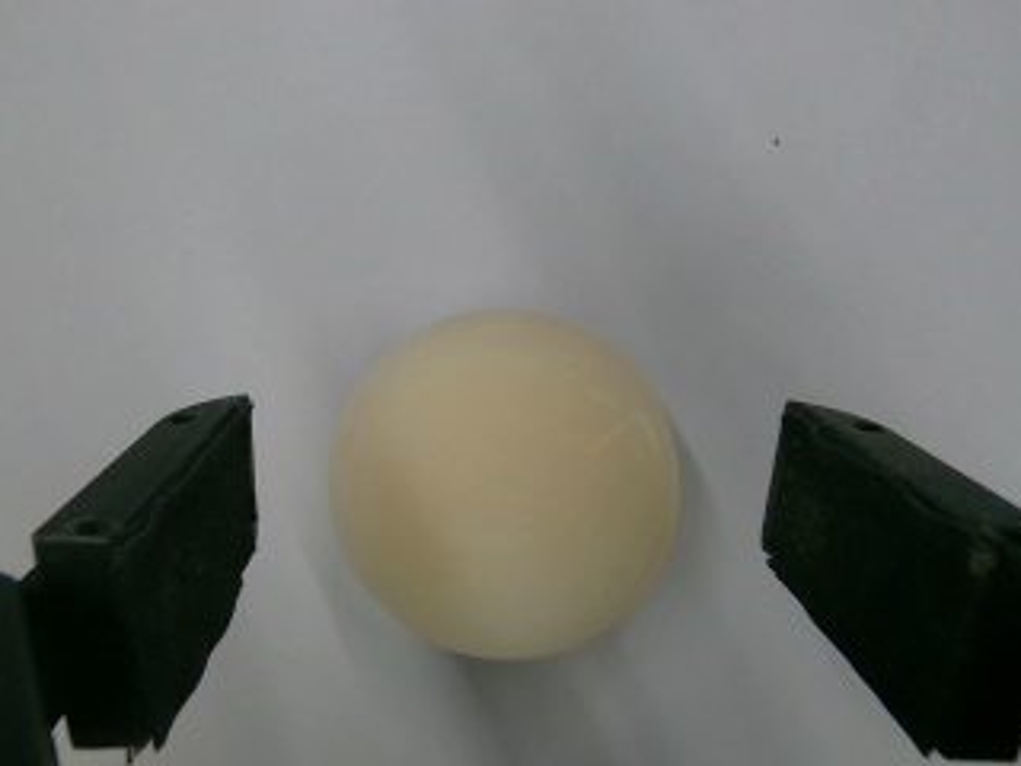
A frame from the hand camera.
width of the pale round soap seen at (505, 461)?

About 6.4 cm

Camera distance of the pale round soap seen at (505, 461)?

About 12.5 cm

